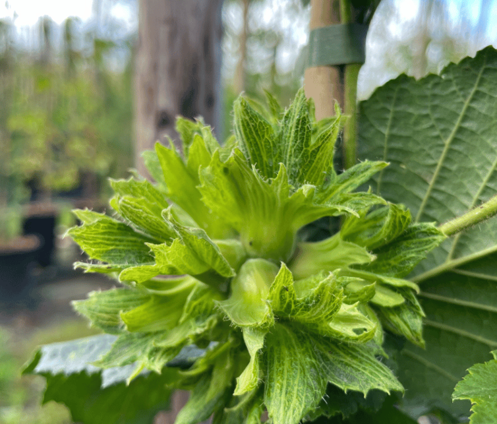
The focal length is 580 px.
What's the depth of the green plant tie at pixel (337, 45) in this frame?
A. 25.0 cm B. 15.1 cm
A
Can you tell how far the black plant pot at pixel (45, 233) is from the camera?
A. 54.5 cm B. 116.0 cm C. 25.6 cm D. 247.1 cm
D
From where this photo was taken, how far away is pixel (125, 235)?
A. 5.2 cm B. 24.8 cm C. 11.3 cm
B
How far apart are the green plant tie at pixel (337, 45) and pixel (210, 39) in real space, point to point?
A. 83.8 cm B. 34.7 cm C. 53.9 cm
B
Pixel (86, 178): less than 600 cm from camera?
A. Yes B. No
A
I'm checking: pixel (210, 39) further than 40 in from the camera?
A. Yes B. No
B
